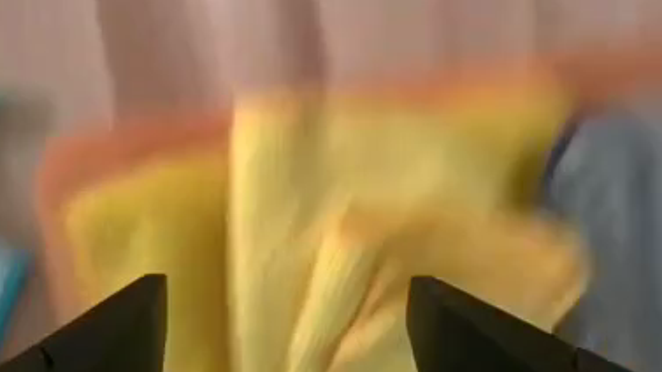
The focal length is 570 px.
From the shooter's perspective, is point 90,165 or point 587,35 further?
point 587,35

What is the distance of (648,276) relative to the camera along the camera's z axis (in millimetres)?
241

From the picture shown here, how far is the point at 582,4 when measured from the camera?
0.256 metres

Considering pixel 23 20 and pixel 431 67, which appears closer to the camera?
pixel 23 20

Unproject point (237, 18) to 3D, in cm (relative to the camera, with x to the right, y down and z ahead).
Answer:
(-3.8, -6.7, 22.6)

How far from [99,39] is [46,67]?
2.4cm

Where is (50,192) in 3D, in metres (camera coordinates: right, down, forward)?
(-0.111, 0.002, 0.212)

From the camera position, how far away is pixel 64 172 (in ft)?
0.699

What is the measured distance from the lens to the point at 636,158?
253mm

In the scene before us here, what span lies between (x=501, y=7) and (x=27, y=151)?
0.201 meters

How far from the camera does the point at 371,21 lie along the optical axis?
23.7 centimetres

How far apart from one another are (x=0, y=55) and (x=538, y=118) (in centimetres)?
20.9

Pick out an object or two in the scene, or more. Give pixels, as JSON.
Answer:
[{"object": "yellow towel", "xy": [331, 288]}]

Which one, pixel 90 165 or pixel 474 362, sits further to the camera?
pixel 90 165

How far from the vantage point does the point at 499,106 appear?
228mm

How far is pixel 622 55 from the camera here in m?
0.260

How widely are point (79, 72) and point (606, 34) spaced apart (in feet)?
0.715

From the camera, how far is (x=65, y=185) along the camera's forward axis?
0.213 meters
